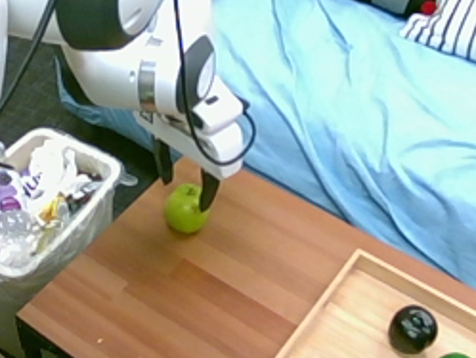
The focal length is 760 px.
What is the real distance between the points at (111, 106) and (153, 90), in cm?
6.8
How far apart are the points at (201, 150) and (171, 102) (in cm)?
16.0
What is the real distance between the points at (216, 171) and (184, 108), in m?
0.15
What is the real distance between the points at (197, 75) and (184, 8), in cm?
8.9
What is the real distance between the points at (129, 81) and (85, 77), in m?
0.05
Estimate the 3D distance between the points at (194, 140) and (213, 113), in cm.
6.9
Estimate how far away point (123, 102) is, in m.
0.92
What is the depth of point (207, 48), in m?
0.91
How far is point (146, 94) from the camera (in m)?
0.90
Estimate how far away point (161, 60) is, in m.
0.88
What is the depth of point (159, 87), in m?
0.89
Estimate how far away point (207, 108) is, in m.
0.99
